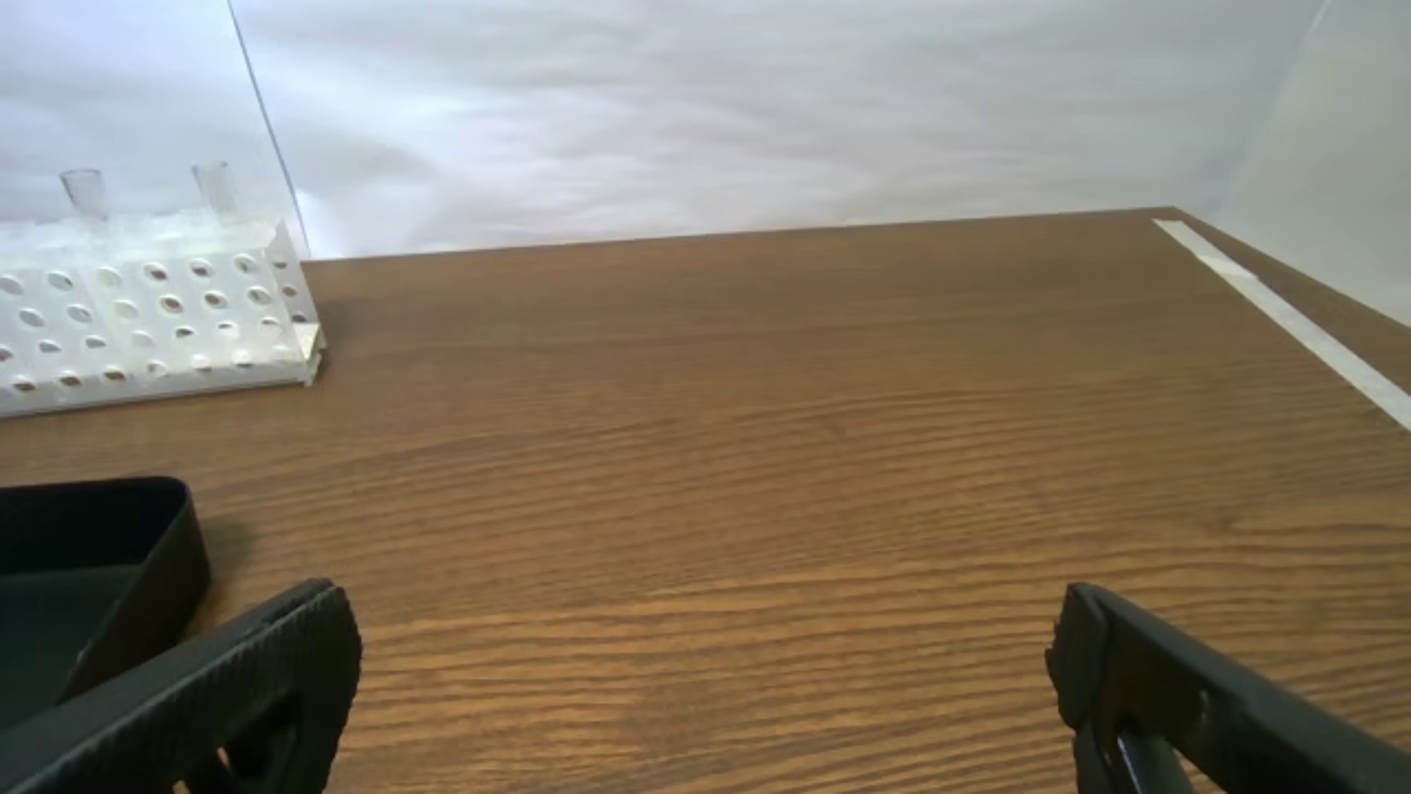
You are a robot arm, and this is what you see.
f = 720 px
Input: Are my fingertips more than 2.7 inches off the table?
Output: yes
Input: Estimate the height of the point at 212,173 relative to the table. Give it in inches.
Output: 3.0
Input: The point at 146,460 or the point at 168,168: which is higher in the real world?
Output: point at 168,168
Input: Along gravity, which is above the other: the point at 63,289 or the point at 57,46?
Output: point at 57,46
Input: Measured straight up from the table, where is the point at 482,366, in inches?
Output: 0.0
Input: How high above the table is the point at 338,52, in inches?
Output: 5.9
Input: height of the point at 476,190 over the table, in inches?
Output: 1.9
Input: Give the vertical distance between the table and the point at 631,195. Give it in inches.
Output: 1.4
